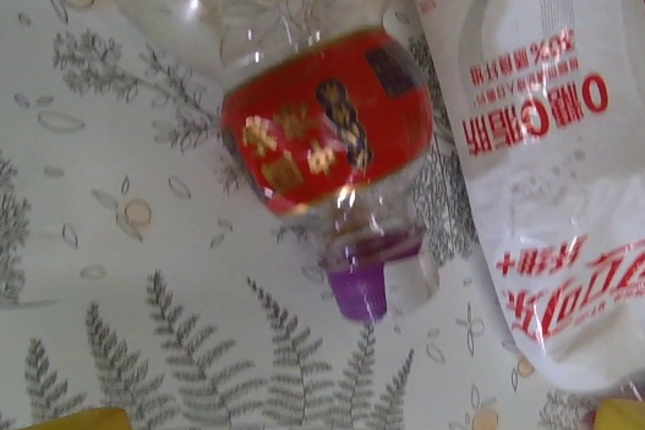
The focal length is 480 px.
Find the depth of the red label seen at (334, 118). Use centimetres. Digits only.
10.7
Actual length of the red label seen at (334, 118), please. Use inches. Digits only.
1.9
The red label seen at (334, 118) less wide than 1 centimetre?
no
